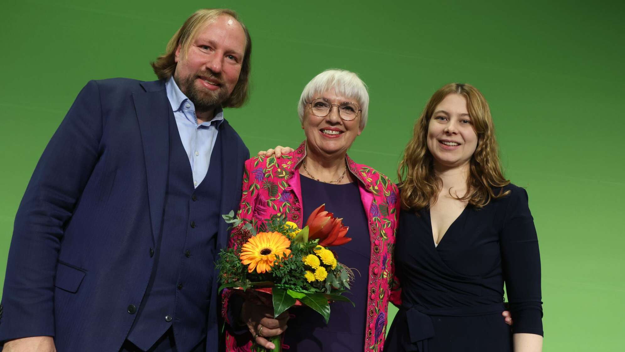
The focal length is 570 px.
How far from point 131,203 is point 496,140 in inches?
51.4

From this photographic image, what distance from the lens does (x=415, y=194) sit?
210 cm

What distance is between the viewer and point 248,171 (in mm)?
2018

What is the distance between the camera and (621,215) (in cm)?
349

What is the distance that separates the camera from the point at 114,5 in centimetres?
301

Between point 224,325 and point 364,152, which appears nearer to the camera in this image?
point 224,325

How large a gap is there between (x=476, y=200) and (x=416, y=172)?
0.26m

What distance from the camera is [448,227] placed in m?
2.00

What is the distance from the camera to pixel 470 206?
6.57 ft

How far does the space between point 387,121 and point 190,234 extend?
194 centimetres

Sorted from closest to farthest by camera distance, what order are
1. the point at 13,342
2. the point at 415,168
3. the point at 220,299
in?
the point at 13,342 < the point at 220,299 < the point at 415,168

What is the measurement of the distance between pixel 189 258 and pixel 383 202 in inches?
29.6

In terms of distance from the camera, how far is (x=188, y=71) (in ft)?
6.17

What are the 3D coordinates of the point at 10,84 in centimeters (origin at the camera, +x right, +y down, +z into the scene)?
(-152, -46, 287)

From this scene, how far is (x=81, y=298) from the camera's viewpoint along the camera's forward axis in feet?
5.16

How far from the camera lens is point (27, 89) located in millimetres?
2895

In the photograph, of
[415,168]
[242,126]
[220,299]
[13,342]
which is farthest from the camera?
[242,126]

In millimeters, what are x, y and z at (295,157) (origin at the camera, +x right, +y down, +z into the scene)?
(-63, -66, 2090)

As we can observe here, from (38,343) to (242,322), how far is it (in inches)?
23.0

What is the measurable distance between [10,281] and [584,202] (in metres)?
3.17

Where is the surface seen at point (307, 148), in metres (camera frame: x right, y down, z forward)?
(-0.02, -0.10, 2.16)

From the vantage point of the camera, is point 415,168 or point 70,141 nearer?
point 70,141

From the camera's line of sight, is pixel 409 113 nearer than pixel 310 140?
No
